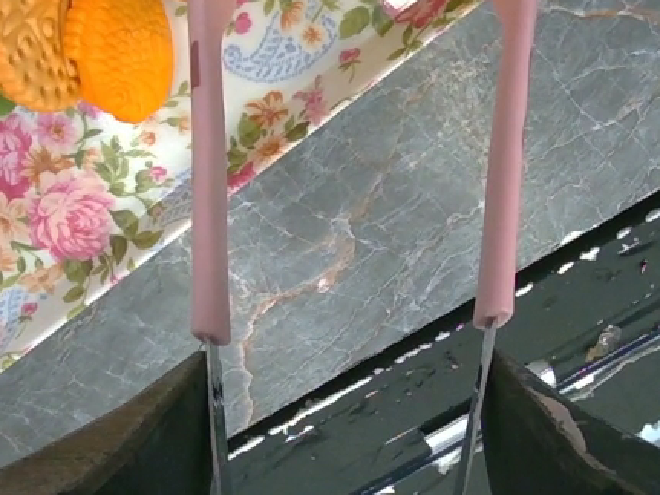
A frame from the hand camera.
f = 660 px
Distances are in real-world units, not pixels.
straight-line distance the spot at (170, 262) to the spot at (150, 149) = 4.6 cm
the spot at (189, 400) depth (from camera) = 11.9 cm
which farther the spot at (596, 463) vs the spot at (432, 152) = the spot at (432, 152)
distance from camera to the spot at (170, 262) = 26.0 cm
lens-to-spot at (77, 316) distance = 26.4 cm
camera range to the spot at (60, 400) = 27.6 cm
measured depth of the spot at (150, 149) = 23.9 cm
